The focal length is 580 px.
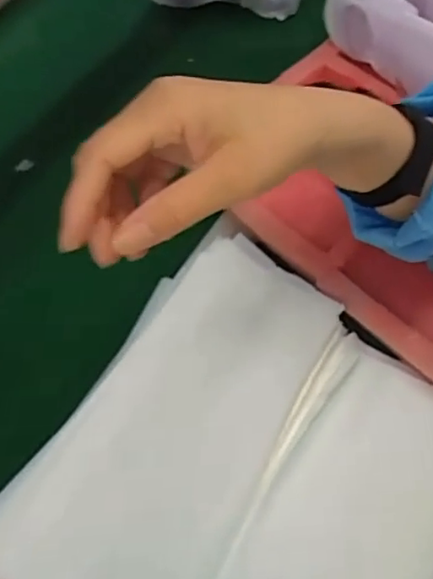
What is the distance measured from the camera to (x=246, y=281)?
44.3cm

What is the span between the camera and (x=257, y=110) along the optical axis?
0.257 metres

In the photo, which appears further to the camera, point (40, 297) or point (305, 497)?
point (40, 297)

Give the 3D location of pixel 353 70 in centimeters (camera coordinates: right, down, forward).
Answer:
(13.0, -20.8, 51.9)

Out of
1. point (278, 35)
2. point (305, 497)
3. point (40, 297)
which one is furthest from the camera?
point (278, 35)

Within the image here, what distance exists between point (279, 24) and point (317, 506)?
19.43 inches

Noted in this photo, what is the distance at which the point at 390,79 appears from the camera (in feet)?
1.638

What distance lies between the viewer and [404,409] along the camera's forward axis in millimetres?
400

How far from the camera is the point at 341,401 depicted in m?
0.408

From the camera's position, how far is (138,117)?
253 mm

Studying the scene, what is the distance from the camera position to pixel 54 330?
49.9cm

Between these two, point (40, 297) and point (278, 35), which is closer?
point (40, 297)

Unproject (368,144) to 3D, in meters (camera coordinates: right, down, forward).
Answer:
(0.080, -0.076, 0.293)

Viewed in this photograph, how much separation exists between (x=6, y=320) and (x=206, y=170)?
0.965 feet

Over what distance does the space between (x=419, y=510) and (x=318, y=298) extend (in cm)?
14.9

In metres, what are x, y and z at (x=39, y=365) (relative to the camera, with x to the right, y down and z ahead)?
(-0.131, 0.052, 0.496)

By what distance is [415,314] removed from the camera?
43.0 centimetres

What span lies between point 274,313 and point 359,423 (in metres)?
0.095

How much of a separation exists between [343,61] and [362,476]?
1.180 feet

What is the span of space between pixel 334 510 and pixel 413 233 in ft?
0.581

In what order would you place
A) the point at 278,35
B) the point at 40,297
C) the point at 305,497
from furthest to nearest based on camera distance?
the point at 278,35
the point at 40,297
the point at 305,497

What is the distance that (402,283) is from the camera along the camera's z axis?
0.433 m
